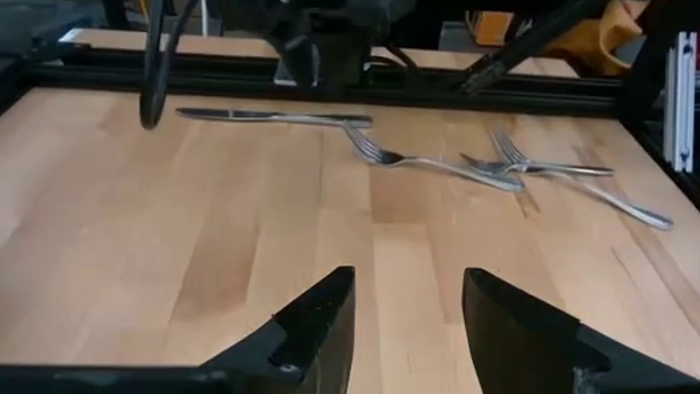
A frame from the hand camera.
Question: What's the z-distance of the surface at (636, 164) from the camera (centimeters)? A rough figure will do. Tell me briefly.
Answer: Measured from the camera, the surface at (636, 164) is 47 cm away.

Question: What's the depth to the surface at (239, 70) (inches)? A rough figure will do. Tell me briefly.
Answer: Relative to the camera, the surface at (239, 70) sits at a depth of 21 in.

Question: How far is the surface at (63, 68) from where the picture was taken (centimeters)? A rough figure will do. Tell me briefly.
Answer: The camera sees the surface at (63, 68) at a depth of 51 cm.

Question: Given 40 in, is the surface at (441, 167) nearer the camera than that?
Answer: Yes.

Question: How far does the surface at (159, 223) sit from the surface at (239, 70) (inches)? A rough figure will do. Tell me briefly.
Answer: The estimated distance from the surface at (159, 223) to the surface at (239, 70) is 10 in.

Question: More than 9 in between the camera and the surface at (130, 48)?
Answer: Yes.

